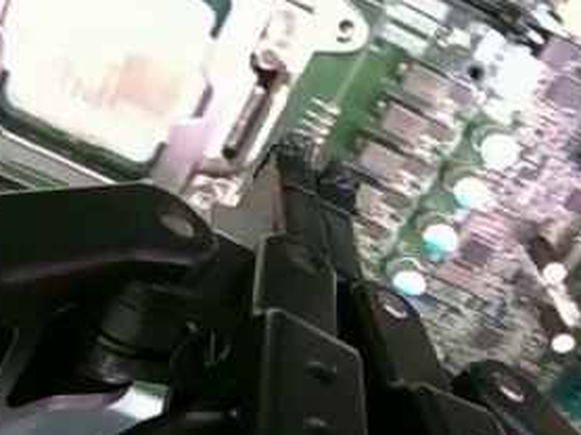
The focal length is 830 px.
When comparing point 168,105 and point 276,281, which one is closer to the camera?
point 276,281

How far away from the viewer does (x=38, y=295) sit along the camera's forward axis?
9.0 cm

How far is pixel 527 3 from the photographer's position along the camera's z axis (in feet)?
0.605

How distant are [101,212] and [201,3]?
0.094 m

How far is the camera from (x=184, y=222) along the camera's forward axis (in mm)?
113

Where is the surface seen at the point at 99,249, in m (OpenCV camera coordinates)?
(-0.023, 0.004, 0.097)

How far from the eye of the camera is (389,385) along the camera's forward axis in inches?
4.10

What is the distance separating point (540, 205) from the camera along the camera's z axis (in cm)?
21.4

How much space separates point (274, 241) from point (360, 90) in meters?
0.090

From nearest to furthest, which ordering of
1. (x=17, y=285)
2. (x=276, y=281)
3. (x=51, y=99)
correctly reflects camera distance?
1. (x=17, y=285)
2. (x=276, y=281)
3. (x=51, y=99)

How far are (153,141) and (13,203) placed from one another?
10.6 cm

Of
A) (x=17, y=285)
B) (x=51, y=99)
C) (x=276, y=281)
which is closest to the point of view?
(x=17, y=285)

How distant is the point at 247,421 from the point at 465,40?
13.7 centimetres

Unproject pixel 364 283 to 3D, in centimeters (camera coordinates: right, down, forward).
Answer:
(1.1, 1.0, 12.6)

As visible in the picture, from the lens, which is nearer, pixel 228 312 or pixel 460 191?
pixel 228 312

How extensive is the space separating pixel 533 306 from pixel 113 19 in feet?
0.432

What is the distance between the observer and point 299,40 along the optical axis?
0.193 meters

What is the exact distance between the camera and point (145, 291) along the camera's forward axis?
0.342ft

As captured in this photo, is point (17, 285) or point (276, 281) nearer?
point (17, 285)

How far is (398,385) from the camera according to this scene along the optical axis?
10.4 centimetres

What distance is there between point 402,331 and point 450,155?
98 mm

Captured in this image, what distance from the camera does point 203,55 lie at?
7.53 inches

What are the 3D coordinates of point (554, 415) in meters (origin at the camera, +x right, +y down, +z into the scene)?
(0.037, 0.028, 0.118)
